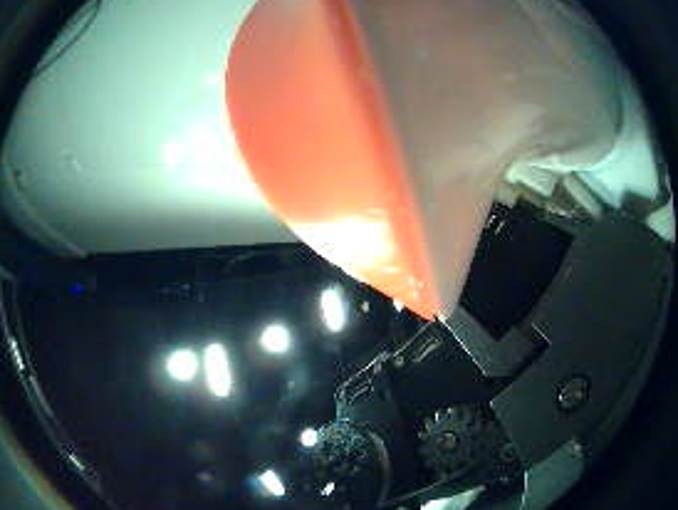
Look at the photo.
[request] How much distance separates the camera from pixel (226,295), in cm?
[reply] 287.0 cm
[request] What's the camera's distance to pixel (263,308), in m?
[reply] 3.143 m
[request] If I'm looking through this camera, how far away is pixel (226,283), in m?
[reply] 2.929 m
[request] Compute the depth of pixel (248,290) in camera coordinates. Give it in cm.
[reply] 310.2 cm
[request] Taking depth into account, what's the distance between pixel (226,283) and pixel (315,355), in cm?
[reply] 206.8 cm
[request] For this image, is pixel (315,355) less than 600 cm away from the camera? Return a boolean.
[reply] true
